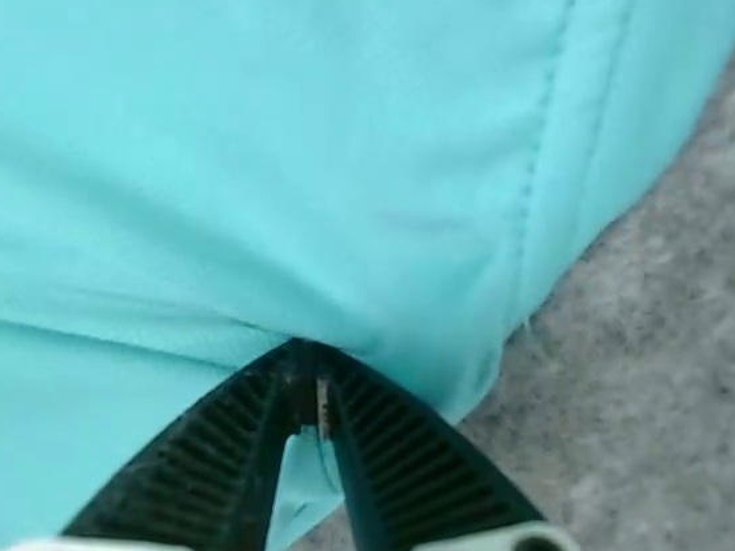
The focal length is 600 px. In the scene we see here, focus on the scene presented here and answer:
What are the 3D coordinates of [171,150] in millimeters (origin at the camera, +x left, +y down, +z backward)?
(34, -22, -106)

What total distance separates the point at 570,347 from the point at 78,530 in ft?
0.29

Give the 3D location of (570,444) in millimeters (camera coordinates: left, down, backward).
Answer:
(-42, 35, -125)

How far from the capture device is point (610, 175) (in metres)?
0.10

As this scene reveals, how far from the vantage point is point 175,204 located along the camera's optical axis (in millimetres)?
110

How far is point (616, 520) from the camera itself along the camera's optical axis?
0.439 feet

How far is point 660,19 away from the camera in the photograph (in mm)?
91

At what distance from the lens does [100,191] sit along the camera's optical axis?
4.31 inches

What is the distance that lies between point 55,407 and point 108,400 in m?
0.01

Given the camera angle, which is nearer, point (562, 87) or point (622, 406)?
point (562, 87)

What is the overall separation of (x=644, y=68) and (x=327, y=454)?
0.09m

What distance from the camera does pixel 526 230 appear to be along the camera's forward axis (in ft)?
0.35

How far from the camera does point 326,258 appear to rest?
0.11 m

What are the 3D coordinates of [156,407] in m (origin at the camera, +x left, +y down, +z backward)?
(0.044, 0.028, -0.126)

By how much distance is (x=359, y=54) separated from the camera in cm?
9.8

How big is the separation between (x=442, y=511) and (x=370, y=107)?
0.06 meters

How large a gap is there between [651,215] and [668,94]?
0.067ft

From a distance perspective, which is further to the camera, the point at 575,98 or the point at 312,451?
the point at 312,451

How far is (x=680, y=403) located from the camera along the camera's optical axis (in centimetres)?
12.1

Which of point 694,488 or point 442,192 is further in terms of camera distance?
point 694,488

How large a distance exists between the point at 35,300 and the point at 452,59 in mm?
91
